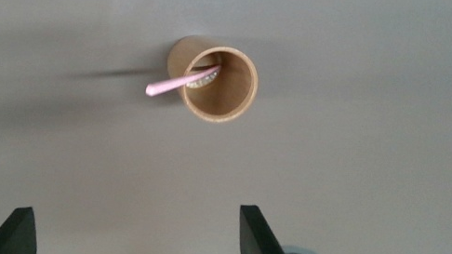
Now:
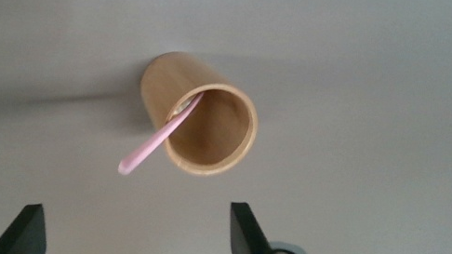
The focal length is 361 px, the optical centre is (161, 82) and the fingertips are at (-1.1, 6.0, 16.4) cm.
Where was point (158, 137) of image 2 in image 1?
[176, 79]
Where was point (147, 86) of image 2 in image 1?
[172, 60]
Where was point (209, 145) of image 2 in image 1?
[221, 103]
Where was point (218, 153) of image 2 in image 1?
[227, 107]
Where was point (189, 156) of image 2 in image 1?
[204, 109]
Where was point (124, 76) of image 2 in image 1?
[153, 55]
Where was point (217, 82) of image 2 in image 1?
[224, 46]
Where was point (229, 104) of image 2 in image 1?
[236, 70]
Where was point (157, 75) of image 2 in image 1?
[179, 50]
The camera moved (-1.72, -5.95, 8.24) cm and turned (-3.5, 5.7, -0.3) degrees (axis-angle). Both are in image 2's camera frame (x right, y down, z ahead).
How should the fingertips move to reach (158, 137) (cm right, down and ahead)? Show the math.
Match in image 1: (176, 79)
Lens distortion: small
Without the rotation = (176, 79) rotated by (3.5, -5.7, 0.3) degrees = (140, 57)
Parallax in y = 57 − 137 = -80 px
Pixels from centre = 57 − 82 = -25 px
Depth = (focal length × move down − pixels from centre × move ahead) ÷ parallax = (361 × (-5.95) − (-25) × 8.24) ÷ (-80) = (-2147.95 − (-206)) ÷ (-80) = -1941.95 ÷ (-80) = 24.3 cm
Right of the camera = (x − centre x) × depth ÷ focal length = (158 − 161) × 24.3 ÷ 361 = -0.2 cm
Down from the camera = (y − centre y) × depth ÷ focal length = (137 − 82) × 24.3 ÷ 361 = 3.7 cm
Offset = (right, down, depth) − fingertips = (-0.2, 3.7, 24.3) − (-1.1, 6.0, 16.4) = (0.9, -2.3, 7.9) cm
Between the fingers? no
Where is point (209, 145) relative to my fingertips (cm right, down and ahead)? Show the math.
Match in image 1: (221, 103)
Lens distortion: small
Without the rotation = (221, 103) rotated by (3.5, -5.7, 0.3) degrees = (184, 81)
Parallax in y = 81 − 145 = -64 px
Pixels from centre = 81 − 82 = -1 px
Depth = (focal length × move down − pixels from centre × move ahead) ÷ parallax = (361 × (-5.95) − (-1) × 8.24) ÷ (-64) = (-2147.95 − (-8.24)) ÷ (-64) = -2139.71 ÷ (-64) = 33.4 cm
Right of the camera = (x − centre x) × depth ÷ focal length = (209 − 161) × 33.4 ÷ 361 = 4.4 cm
Down from the camera = (y − centre y) × depth ÷ focal length = (145 − 82) × 33.4 ÷ 361 = 5.8 cm
Offset = (right, down, depth) − fingertips = (4.4, 5.8, 33.4) − (-1.1, 6.0, 16.4) = (5.5, -0.2, 17.0) cm
Between the fingers? no
